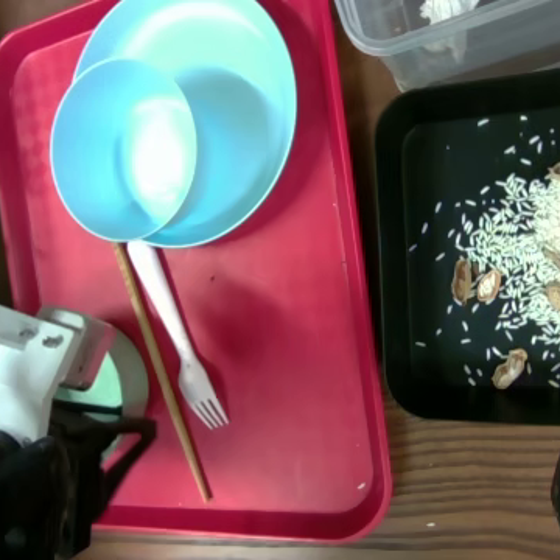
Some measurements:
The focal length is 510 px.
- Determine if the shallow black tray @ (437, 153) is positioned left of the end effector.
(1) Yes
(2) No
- (2) No
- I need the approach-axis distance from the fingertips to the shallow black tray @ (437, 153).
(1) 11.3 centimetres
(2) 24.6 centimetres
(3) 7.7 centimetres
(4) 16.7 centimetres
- (2) 24.6 centimetres
